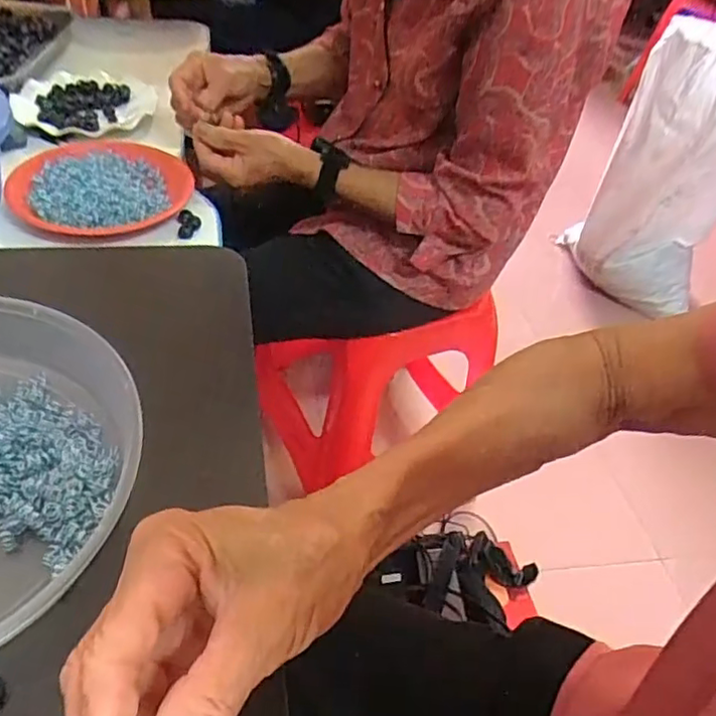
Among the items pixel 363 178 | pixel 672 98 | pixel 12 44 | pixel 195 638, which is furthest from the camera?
pixel 672 98

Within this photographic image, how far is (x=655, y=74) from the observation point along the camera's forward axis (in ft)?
4.672

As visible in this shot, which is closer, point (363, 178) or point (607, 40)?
point (607, 40)

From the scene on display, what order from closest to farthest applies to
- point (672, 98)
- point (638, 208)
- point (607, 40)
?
1. point (607, 40)
2. point (672, 98)
3. point (638, 208)

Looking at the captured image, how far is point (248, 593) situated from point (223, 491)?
42.9cm

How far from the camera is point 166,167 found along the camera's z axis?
75.8 cm

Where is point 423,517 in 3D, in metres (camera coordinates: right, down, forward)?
(0.030, 0.073, 0.285)

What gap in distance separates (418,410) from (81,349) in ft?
3.756

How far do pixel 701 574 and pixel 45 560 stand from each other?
1278 millimetres

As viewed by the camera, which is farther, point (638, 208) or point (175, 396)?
point (638, 208)

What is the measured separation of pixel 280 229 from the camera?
848mm

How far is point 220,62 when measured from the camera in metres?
0.786

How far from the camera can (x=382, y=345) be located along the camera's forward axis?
3.067 feet

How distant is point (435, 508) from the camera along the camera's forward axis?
0.291 metres

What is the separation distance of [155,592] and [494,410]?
193 mm

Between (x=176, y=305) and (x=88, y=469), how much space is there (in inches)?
9.11

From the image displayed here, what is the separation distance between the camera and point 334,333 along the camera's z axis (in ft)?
2.936

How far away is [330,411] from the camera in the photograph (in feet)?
3.545

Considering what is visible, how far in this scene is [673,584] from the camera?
1227 mm

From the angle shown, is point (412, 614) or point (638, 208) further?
point (638, 208)

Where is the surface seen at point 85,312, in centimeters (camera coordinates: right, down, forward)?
(-23.0, -3.8, 52.2)

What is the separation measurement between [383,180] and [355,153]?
0.090 meters

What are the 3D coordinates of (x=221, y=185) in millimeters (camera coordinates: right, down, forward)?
(-166, -206, 767)
